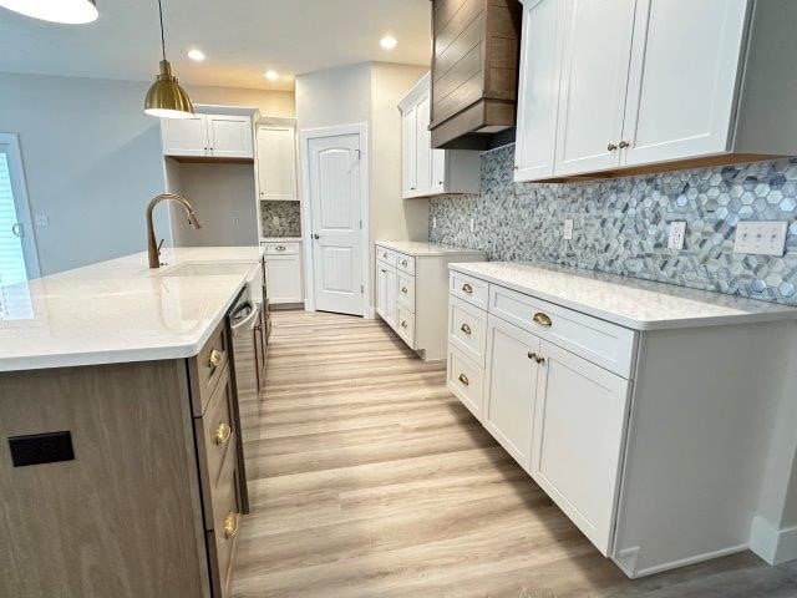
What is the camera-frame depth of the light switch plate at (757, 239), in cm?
133.6
